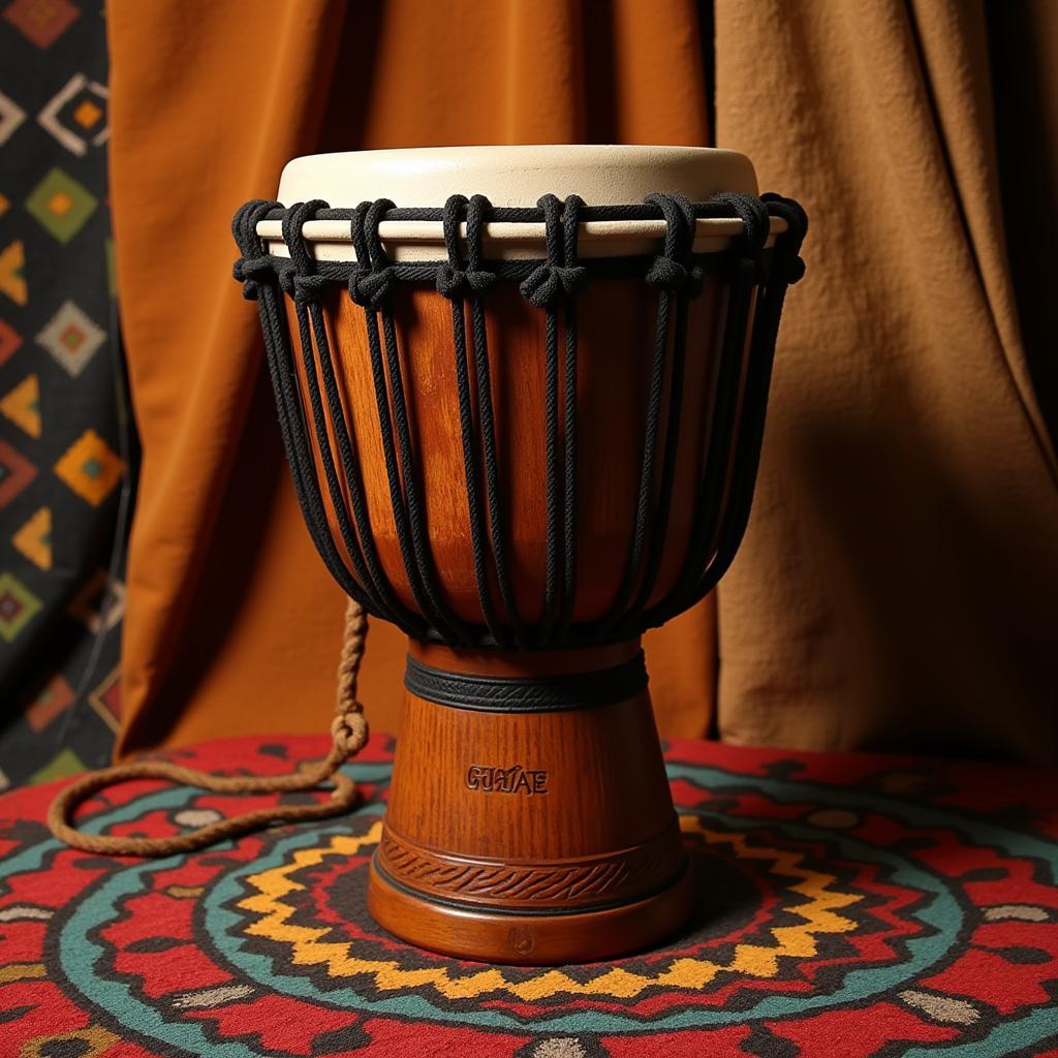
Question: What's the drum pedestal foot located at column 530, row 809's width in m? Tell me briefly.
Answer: Probably around 0.19 m.

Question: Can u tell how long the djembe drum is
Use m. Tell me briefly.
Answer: That's around 0.49 m.

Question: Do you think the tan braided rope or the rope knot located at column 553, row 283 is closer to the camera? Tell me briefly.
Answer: Should be the rope knot.

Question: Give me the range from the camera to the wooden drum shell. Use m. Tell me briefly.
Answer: It's 1.40 m away.

